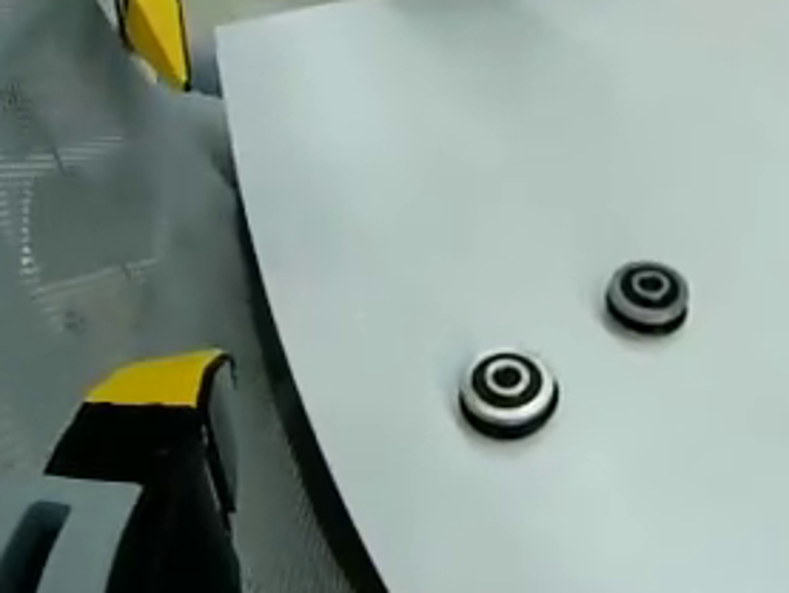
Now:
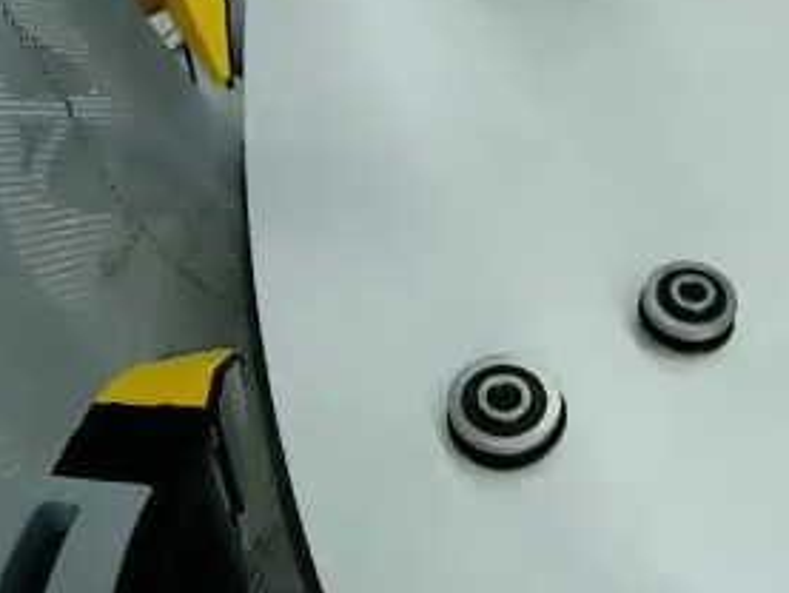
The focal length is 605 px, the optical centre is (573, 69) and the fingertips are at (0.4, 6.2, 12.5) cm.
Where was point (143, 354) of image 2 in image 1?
[138, 356]
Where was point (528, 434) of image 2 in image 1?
[527, 407]
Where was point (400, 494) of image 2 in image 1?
[423, 466]
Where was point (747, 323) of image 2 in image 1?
[699, 308]
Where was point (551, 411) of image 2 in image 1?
[546, 388]
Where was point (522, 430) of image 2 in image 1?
[523, 403]
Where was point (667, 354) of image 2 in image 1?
[633, 336]
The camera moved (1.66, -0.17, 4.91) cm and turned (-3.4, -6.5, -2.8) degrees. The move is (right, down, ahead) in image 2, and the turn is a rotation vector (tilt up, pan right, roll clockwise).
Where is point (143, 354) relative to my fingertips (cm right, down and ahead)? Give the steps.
In image 1: (138, 356)
Lens distortion: too large to triangulate
Estimated depth: about 18.8 cm
Right of the camera: about -18.2 cm
Down from the camera: about 12.1 cm
From the fingertips = (right, down, depth) - fingertips = (-18.2, 12.1, 18.8) - (0.4, 6.2, 12.5) = (-18.6, 5.9, 6.3) cm
Is that point where the fingertips would close? no
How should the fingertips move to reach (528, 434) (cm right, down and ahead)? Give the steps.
In image 1: (527, 407)
Lens distortion: too large to triangulate
Estimated depth: about 18.3 cm
Right of the camera: about -1.6 cm
Down from the camera: about 12.7 cm
From the fingertips = (right, down, depth) - fingertips = (-1.6, 12.7, 18.3) - (0.4, 6.2, 12.5) = (-2.0, 6.5, 5.8) cm
Is that point where the fingertips would close? no
